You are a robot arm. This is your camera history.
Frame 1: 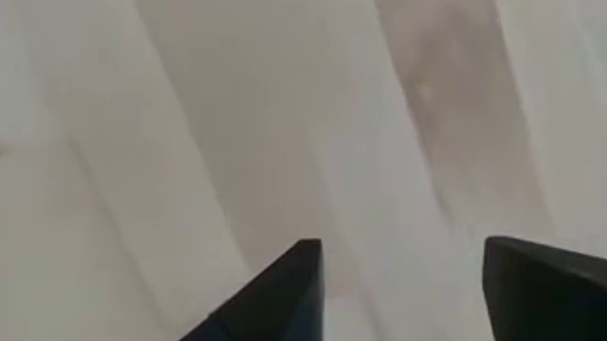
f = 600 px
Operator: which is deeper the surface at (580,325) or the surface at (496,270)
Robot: The surface at (496,270)
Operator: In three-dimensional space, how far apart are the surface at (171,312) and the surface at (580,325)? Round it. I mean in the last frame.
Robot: 24 centimetres
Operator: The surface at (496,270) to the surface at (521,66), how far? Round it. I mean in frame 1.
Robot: 18 centimetres
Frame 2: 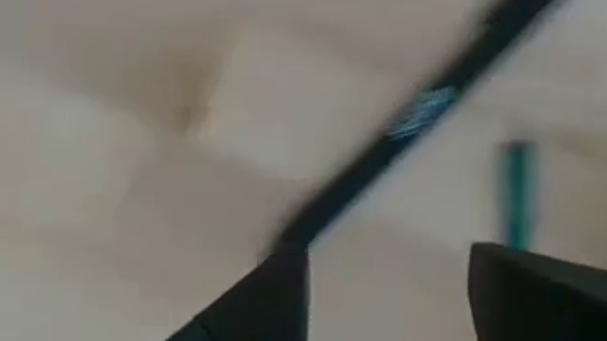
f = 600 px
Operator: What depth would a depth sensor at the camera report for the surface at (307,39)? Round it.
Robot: 18 centimetres
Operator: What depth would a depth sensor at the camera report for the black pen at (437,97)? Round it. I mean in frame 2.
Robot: 19 centimetres
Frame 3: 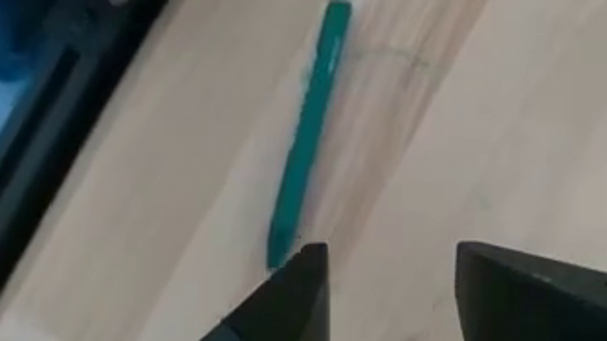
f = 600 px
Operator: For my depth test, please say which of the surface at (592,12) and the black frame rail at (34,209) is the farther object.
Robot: The black frame rail at (34,209)
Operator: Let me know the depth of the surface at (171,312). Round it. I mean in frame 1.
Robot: 29 centimetres
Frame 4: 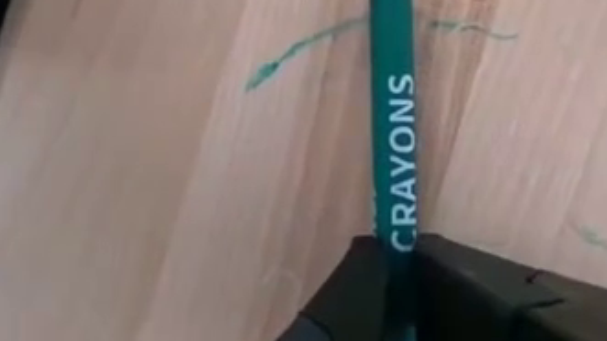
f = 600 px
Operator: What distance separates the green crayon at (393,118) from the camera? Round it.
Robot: 10 centimetres
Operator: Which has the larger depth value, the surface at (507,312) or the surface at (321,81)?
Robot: The surface at (321,81)
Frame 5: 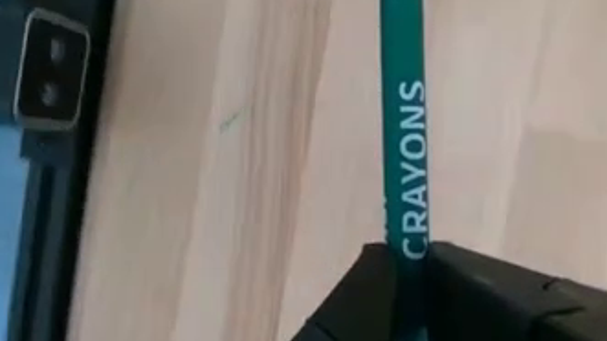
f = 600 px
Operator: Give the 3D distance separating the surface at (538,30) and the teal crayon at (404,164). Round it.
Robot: 19 centimetres
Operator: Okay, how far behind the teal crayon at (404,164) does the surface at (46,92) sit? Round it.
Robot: 14 centimetres
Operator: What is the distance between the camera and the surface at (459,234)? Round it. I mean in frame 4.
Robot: 10 centimetres
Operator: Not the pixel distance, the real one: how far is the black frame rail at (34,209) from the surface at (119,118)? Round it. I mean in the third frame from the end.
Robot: 4 centimetres
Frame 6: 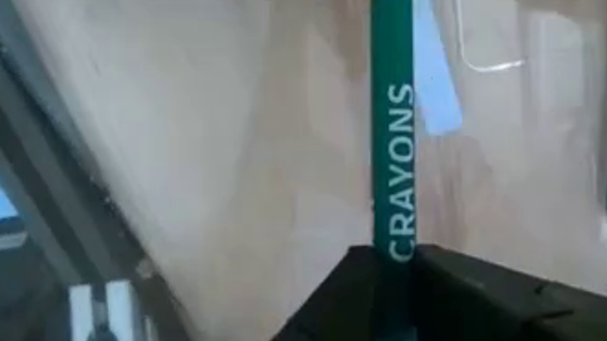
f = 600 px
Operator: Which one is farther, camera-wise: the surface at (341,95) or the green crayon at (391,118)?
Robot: The surface at (341,95)
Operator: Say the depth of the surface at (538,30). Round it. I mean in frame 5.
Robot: 26 centimetres
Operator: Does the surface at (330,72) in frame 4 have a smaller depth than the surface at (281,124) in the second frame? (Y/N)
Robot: Y
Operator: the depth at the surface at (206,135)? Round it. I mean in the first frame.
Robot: 26 centimetres
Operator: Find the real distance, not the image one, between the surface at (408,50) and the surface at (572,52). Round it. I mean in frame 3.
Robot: 5 centimetres
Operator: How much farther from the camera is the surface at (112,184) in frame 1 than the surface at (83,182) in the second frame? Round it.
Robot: 7 centimetres
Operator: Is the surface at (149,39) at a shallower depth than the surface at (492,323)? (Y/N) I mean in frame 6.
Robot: N
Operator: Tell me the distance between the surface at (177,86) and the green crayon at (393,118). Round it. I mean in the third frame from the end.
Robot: 4 centimetres
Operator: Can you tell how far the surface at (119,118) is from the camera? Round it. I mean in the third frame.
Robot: 21 centimetres
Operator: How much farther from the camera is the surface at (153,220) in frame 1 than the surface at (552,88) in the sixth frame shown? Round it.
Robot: 13 centimetres
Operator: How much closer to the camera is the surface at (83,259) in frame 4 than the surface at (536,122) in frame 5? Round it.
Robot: 15 centimetres
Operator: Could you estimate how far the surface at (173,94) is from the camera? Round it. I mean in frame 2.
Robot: 19 centimetres
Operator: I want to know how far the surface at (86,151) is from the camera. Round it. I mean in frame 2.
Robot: 20 centimetres
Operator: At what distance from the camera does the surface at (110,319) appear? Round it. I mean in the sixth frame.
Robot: 20 centimetres
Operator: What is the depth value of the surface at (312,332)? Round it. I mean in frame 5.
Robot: 7 centimetres
